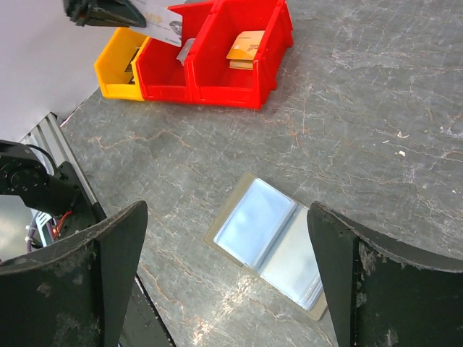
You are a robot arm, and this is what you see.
Where is the tan-orange credit card at (244, 47) left-right relative to the gripper fingers, and how far? In millimeters, please. Format: JSON Use signs: + is left.
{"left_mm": -32}
How far does the TCP still need to travel forward to reach the level of the tan-orange credit card at (244, 47)? In millimeters, please. Format: JSON
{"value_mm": 388}
